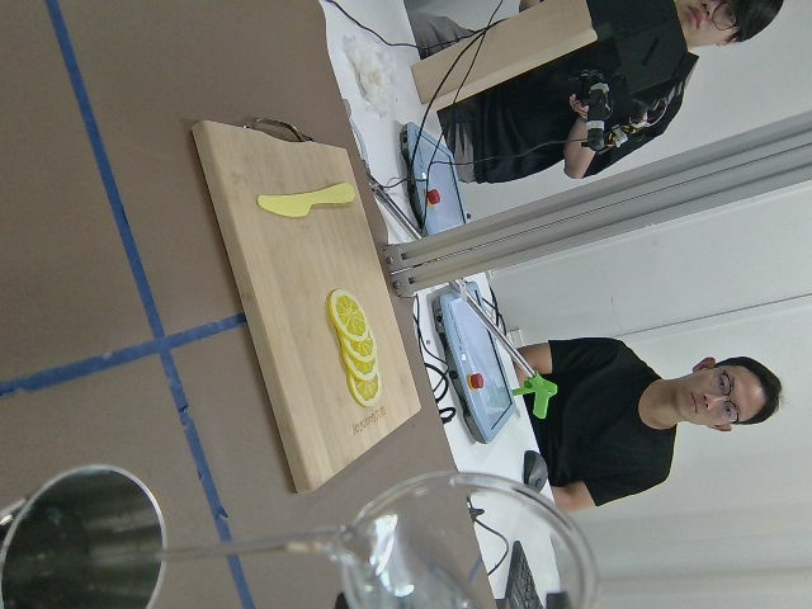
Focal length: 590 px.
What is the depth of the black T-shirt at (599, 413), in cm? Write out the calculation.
True span ~ 46.2 cm
Edges: (576, 338), (625, 494)
Span in pixels = sqrt((625 - 576)**2 + (494 - 338)**2) = 164 px
Distance from the camera = focal length * true span / span in pixels = 590 * 46.2 / 164 = 166.2 cm
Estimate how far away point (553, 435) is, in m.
1.721
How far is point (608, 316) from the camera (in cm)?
253.9
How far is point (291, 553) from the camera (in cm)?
48.6
